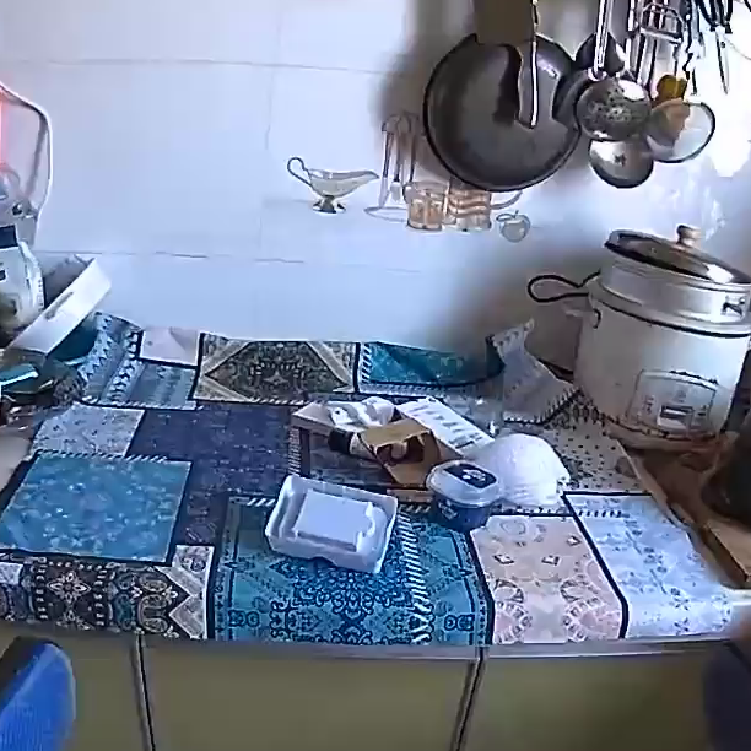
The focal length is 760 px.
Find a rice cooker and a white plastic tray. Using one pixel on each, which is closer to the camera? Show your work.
Rice cooker: at (670, 334), depth ≈ 96.2 cm
White plastic tray: at (329, 527), depth ≈ 72.8 cm
Compare the depths: 72.8 < 96.2
Answer: white plastic tray
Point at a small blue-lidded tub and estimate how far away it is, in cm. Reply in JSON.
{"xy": [464, 490], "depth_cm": 82.7}
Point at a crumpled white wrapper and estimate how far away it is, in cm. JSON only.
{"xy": [525, 465], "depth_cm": 84.9}
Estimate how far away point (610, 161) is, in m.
1.036
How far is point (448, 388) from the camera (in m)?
1.180
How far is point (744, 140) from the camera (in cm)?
108.8
